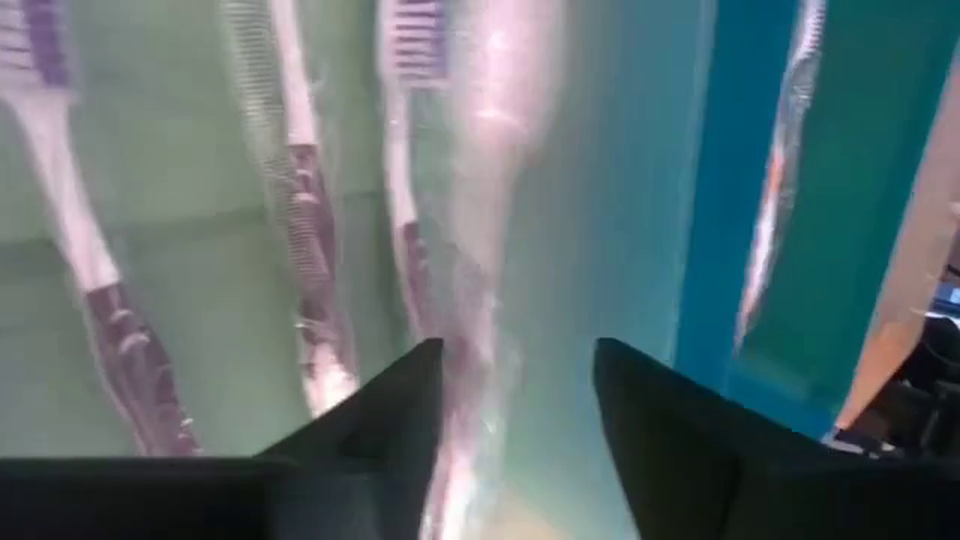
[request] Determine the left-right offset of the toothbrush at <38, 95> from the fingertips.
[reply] 87 millimeters to the left
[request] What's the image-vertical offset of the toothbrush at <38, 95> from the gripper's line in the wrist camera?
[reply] 56 millimeters up
